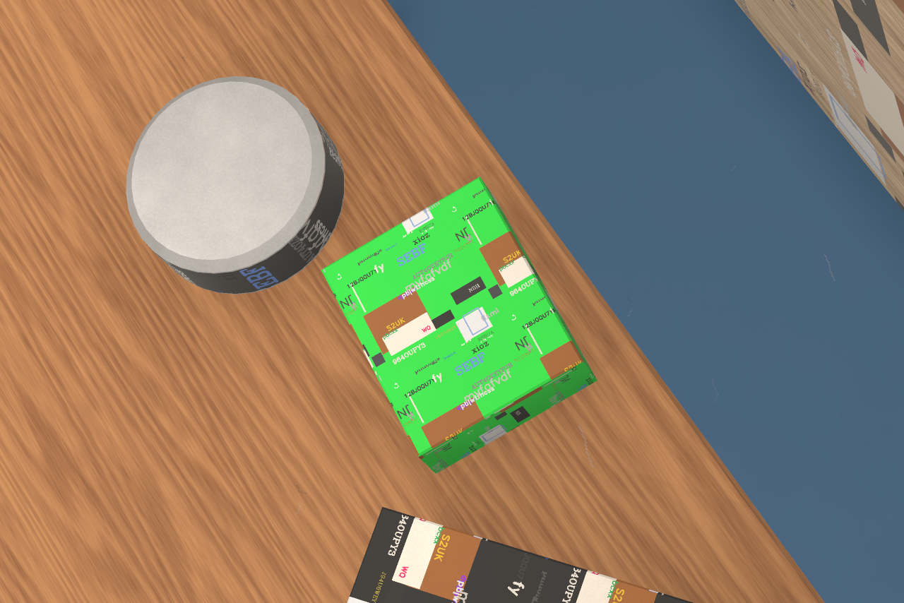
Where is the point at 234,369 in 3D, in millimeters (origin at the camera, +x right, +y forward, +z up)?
(-88, 1094, -28)

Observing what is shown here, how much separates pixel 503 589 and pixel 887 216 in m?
0.861

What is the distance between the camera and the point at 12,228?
114.3cm

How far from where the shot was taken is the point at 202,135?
109.2 cm

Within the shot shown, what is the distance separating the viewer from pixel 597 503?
103.6 cm

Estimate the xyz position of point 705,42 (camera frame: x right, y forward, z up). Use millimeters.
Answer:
(174, 1854, 178)

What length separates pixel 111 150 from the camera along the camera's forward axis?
1142 mm

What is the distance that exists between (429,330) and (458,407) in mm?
34

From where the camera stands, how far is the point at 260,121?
1087mm

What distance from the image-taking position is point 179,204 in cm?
108.5

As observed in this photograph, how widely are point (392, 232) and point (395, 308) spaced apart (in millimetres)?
32

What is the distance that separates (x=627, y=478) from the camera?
1.036 metres

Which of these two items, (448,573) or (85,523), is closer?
(448,573)

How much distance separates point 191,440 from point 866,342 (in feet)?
2.510

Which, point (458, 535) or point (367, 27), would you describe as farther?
point (367, 27)

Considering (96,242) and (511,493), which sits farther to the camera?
(96,242)

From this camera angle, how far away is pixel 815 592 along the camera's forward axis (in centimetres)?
100.4

